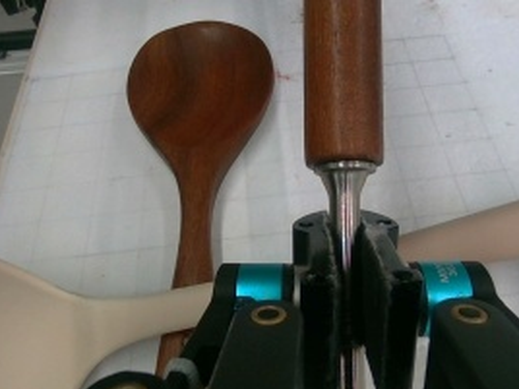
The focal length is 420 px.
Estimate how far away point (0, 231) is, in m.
0.188
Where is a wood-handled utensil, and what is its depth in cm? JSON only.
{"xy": [200, 80], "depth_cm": 22.0}
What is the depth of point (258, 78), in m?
0.214
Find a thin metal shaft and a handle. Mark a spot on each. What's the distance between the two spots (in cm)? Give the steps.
Thin metal shaft: at (341, 175), depth ≈ 9.4 cm
Handle: at (341, 24), depth ≈ 9.0 cm
Difference across the image ≈ 3.2 cm
Depth difference = 9.4 - 9.0 = 0.4 cm
Total distance = sqrt(difference across the image^2 + depth difference^2) = sqrt(3.2^2 + 0.4^2) = 3.2 cm
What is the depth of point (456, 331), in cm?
6.4
